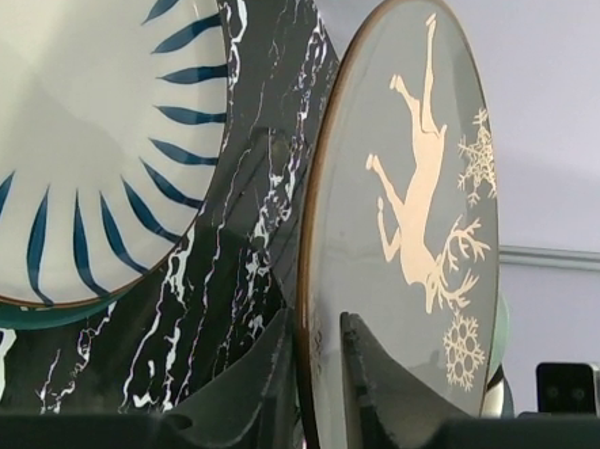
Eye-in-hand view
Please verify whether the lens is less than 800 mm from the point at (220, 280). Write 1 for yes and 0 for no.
1
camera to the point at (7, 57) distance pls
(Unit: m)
0.217 m
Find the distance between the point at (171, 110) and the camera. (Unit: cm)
30.2 cm
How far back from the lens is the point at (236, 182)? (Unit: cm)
42.4 cm
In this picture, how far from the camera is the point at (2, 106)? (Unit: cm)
21.7 cm
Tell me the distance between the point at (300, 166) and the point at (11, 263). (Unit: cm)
34.2 cm
